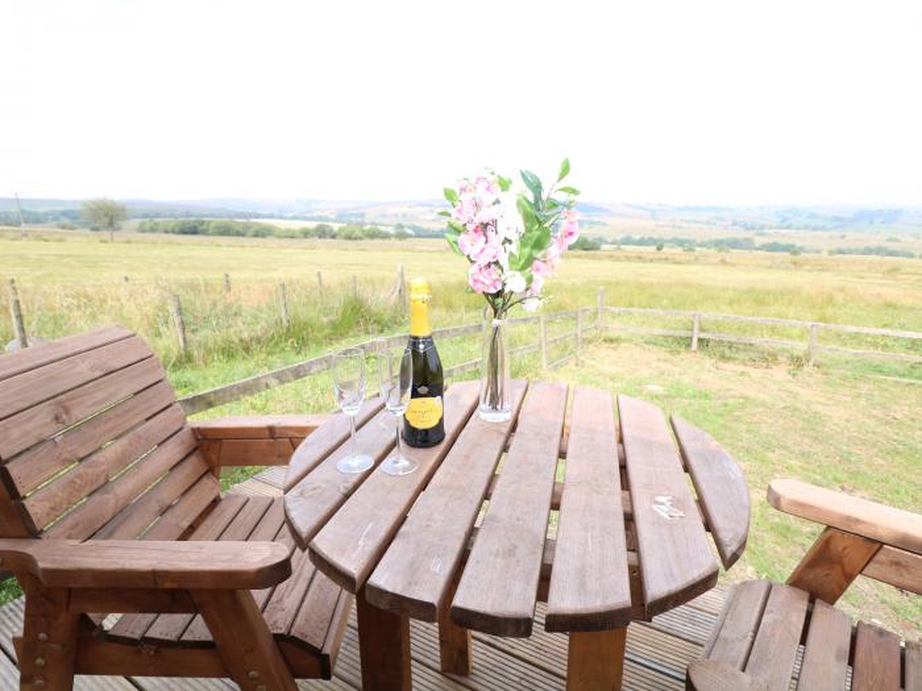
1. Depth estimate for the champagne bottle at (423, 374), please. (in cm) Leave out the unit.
102.4
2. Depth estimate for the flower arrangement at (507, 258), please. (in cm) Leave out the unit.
101.8
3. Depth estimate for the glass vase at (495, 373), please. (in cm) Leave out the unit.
116.7
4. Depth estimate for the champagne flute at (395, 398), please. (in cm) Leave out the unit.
95.2
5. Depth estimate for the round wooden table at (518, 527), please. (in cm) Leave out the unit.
81.4
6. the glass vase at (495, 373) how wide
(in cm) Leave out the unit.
5.4
